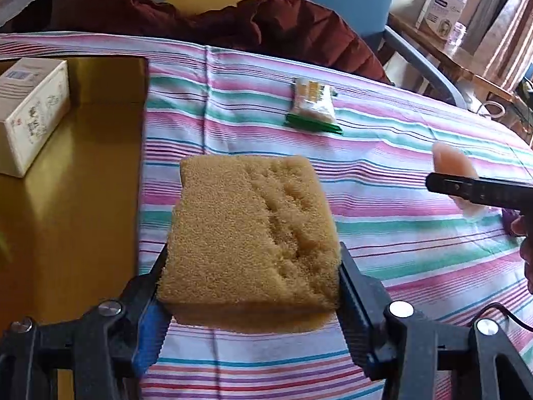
A tally swapped the sizes of the two items. Which item, the yellow sponge or the box at (442, 9), did it record as the small one? the box
For the sentence 'the yellow sponge is ___ than the box at (442, 9)', which word would give a wrong statement, smaller or bigger? bigger
